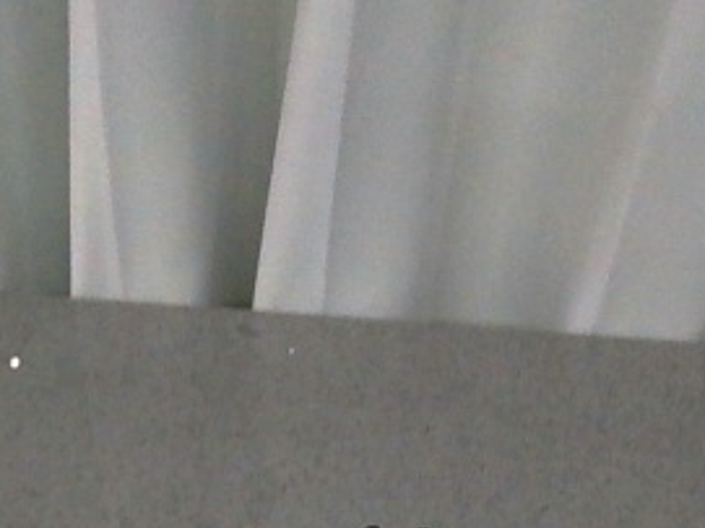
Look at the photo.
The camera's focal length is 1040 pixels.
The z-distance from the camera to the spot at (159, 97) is twenty-three inches.
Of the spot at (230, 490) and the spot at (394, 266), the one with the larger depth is the spot at (394, 266).
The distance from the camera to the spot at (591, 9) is twenty-three inches.
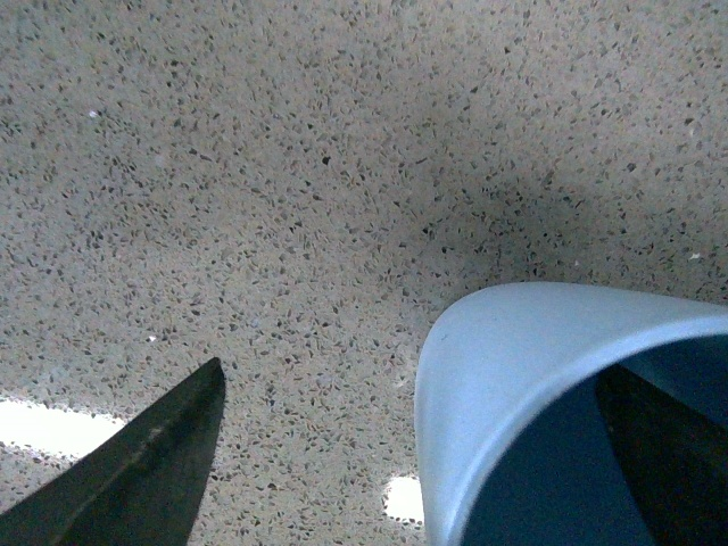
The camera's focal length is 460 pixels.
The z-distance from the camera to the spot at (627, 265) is seven inches.
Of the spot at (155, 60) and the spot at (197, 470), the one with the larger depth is the spot at (155, 60).
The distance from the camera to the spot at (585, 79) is six inches.
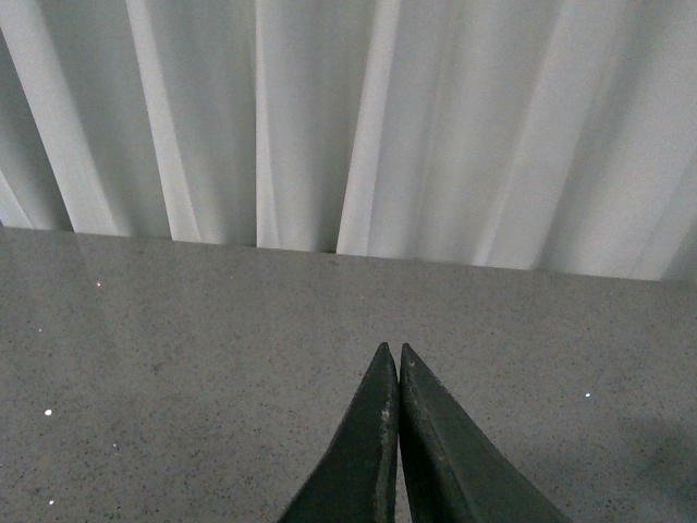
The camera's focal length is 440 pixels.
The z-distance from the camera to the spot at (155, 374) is seventeen inches.
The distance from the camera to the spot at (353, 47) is twenty inches.
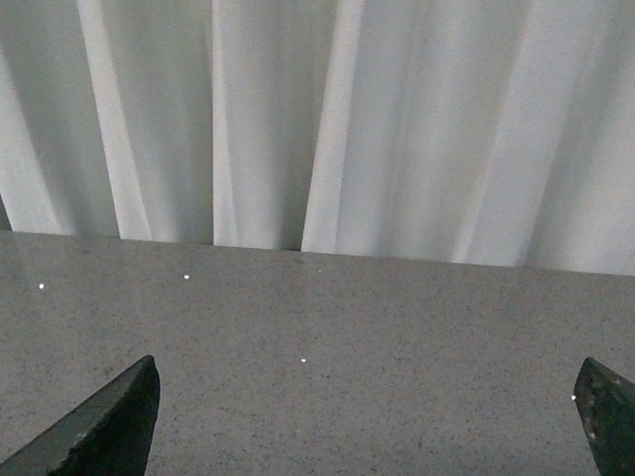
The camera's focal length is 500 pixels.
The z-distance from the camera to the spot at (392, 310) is twenty-two inches.
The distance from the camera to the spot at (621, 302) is twenty-three inches.
